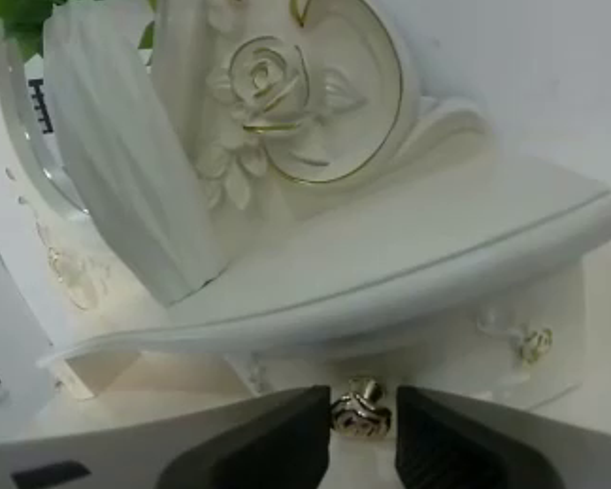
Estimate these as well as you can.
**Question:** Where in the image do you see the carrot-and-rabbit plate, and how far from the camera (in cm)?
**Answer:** Not in view.

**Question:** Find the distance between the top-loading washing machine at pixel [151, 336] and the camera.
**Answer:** Not visible.

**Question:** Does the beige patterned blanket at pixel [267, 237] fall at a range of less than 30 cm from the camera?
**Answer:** Not in frame.

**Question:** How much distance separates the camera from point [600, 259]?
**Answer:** 13.5 cm.

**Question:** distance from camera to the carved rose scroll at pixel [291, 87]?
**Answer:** 16.9 cm.

